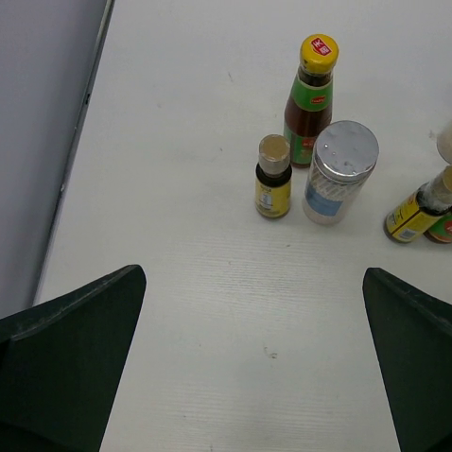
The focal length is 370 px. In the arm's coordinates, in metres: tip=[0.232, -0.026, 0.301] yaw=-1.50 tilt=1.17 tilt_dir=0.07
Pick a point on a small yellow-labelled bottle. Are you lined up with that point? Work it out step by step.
Small yellow-labelled bottle: pixel (273, 178)
Spot straight below the gripper: (262, 317)
Error right in the image ≈ 0.011 m
Error up in the image ≈ 0.125 m
Image right, in the arm's axes = (cos(yaw), sin(yaw)) = (cos(-1.50), sin(-1.50)) = (0.071, -0.997)
Image up, in the arm's axes = (-sin(yaw), cos(yaw)) = (0.997, 0.071)
Move = error right * image right + error up * image up = 0.011 * (0.071, -0.997) + 0.125 * (0.997, 0.071) = (0.125, -0.002) m
Goal = tip + move = (0.232, -0.026) + (0.125, -0.002) = (0.357, -0.028) m
Length of the move = sqrt(0.125^2 + (-0.002)^2) = 0.125 m
Lined up (within 0.02 m)? 0.125 >= 0.02, so no
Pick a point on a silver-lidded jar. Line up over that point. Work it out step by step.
Silver-lidded jar: pixel (339, 173)
Spot straight below the gripper: (262, 317)
Error right in the image ≈ 0.067 m
Error up in the image ≈ 0.113 m
Image right, in the arm's axes = (cos(yaw), sin(yaw)) = (cos(-1.50), sin(-1.50)) = (0.071, -0.997)
Image up, in the arm's axes = (-sin(yaw), cos(yaw)) = (0.997, 0.071)
Move = error right * image right + error up * image up = 0.067 * (0.071, -0.997) + 0.113 * (0.997, 0.071) = (0.117, -0.059) m
Goal = tip + move = (0.232, -0.026) + (0.117, -0.059) = (0.349, -0.085) m
Length of the move = sqrt(0.117^2 + (-0.059)^2) = 0.131 m
Already lined up (within 0.02 m)? 0.131 >= 0.02, so no
